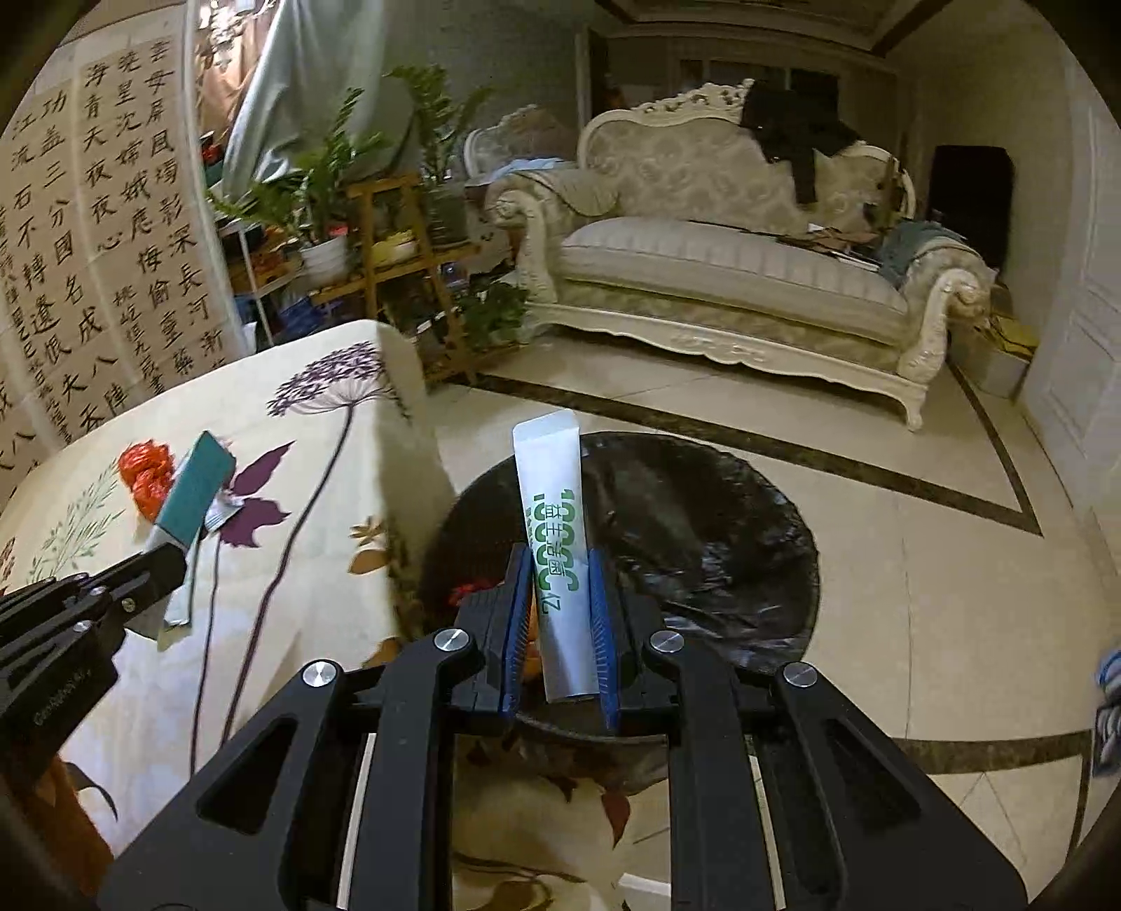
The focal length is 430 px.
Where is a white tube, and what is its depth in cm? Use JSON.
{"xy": [550, 505], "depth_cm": 12.7}
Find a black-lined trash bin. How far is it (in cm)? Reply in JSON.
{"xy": [701, 533], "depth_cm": 36.8}
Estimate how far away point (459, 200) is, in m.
1.18
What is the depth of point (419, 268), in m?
1.18
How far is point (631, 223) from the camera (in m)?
1.44
